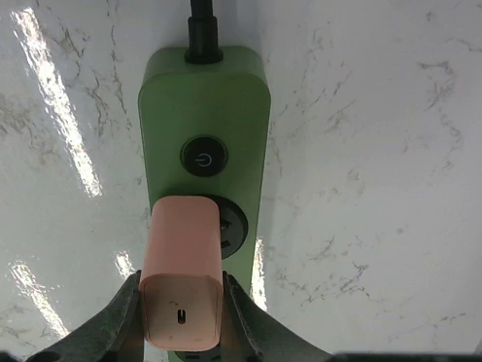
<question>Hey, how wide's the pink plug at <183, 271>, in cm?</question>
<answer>Around 2.6cm across.</answer>
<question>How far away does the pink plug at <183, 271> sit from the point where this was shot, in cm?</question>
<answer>Close to 12.2cm.</answer>
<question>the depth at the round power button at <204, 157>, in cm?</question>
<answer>Its depth is about 13.9cm.</answer>
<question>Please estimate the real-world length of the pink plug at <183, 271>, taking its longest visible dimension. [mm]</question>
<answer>Around 57mm, longest side.</answer>
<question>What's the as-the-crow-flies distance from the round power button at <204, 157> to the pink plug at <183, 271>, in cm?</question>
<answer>About 4.4cm.</answer>
